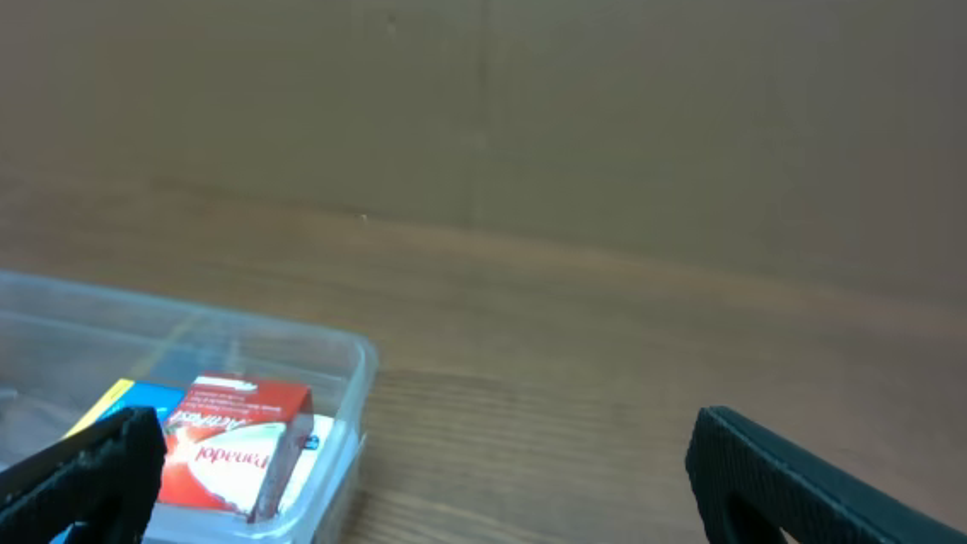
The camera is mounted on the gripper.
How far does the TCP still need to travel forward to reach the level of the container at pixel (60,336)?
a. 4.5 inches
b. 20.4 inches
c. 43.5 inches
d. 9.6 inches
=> d
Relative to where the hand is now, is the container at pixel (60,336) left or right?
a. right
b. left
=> b
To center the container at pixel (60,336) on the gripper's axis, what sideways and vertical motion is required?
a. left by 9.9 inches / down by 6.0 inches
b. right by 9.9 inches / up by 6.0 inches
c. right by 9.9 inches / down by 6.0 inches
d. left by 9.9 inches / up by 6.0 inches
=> a
